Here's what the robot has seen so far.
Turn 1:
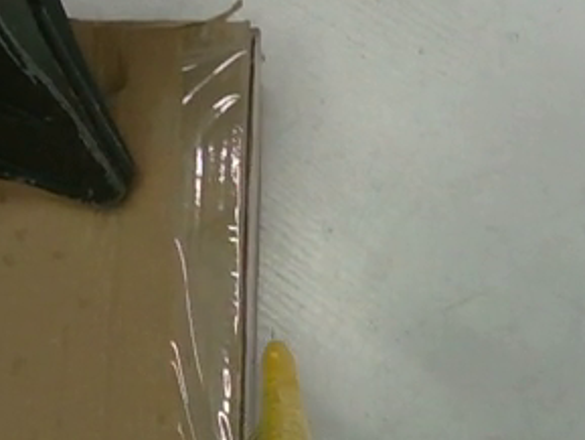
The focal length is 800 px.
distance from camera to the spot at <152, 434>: 23 cm
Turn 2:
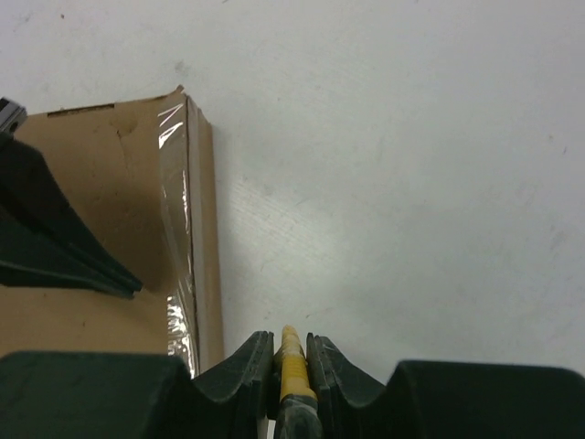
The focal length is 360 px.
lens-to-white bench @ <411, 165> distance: 30 cm
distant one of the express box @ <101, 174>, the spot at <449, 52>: The spot at <449, 52>
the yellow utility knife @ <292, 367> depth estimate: 11 cm
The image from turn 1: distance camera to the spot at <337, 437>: 29 cm
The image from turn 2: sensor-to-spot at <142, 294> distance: 25 cm
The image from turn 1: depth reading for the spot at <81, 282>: 24 cm
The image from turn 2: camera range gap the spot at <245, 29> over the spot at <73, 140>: 6 cm
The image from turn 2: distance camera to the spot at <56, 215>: 19 cm
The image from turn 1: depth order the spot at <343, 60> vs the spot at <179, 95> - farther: The spot at <343, 60>
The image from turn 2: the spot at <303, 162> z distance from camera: 31 cm
